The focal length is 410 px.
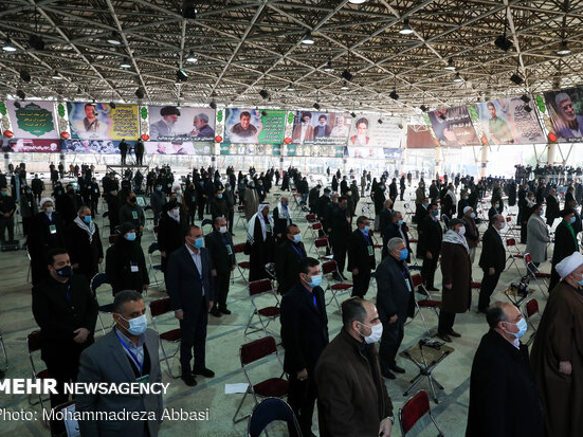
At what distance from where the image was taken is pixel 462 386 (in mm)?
4890

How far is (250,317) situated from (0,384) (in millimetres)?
3207

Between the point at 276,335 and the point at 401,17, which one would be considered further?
the point at 401,17

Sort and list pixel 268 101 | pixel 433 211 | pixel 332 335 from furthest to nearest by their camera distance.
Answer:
pixel 268 101, pixel 433 211, pixel 332 335

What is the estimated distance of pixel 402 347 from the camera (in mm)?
5872

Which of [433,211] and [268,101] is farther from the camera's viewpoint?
[268,101]

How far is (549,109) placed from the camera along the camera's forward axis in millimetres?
21888

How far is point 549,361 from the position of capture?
138 inches

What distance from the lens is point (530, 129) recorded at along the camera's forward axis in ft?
82.7

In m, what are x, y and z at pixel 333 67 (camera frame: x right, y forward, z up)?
(2.31, 22.33, 8.22)

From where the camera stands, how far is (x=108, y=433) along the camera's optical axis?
2.60 meters

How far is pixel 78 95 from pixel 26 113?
5318 millimetres

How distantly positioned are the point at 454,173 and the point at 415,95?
11829mm

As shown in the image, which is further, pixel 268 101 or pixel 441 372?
pixel 268 101

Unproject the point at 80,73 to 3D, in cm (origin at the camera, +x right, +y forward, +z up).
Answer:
(-1236, 2445, 852)

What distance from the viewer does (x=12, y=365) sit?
209 inches

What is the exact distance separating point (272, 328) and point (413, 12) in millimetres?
10681

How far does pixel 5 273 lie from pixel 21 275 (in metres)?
0.48

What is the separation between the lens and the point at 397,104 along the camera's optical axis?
1387 inches

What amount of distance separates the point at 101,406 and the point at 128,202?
7087 millimetres

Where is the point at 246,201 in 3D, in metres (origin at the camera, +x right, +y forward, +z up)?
(-1.51, 13.73, 0.56)

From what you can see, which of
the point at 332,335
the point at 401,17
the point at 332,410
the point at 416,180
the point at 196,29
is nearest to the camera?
the point at 332,410

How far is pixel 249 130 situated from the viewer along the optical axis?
33.1m
